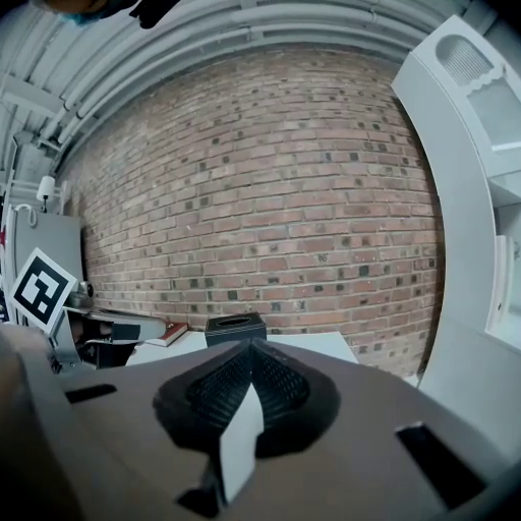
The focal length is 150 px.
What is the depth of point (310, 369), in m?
0.065
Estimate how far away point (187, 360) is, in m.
0.074
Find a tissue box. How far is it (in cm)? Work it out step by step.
Position in the image: (234, 328)
Edge pixels: (204, 333), (265, 325)
Size in pixels = √((265 − 204)² + (333 − 325)²) = 62 px
True size ≈ 19.8 cm
Depth = focal length × true size / size in pixels = 150 × 19.8 / 62 = 47.9 cm
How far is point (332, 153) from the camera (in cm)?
51.3
